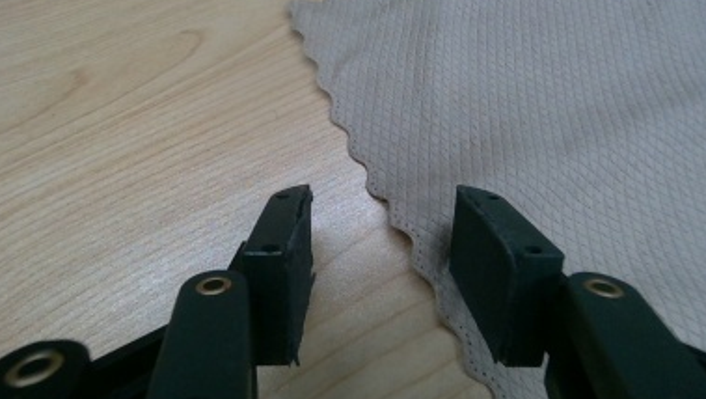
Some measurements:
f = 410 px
> Give the range difference of the cloth seen at [554, 92] relative to point [177, 276]. (in mm)
The range offset of the cloth seen at [554, 92] beyond point [177, 276] is 29 mm.
> Report the depth value at point [535, 233]. (in mm)
The estimated depth of point [535, 233] from the camera is 76 mm.
> Work out how far point [448, 62] is from the camera's viewpoint. (in mm)
The camera is separated from point [448, 62] by 141 mm.
> Give me the range from the camera to point [0, 306]. (in mm)
In this image, the depth of point [0, 306] is roughly 103 mm.
> depth of point [146, 297]
(in mm)
Point [146, 297] sits 105 mm from the camera.
> distance camera point [142, 155]
(in mm)
In this image, the depth of point [142, 155] is roughly 123 mm.
> I'd like the distance from the camera to point [582, 55]. (in mm)
Point [582, 55] lies at roughly 144 mm from the camera.
> How far is point [142, 155] away from the cloth seen at [554, 92]? (in mm)
The cloth seen at [554, 92] lies at a distance from point [142, 155] of about 135 mm.
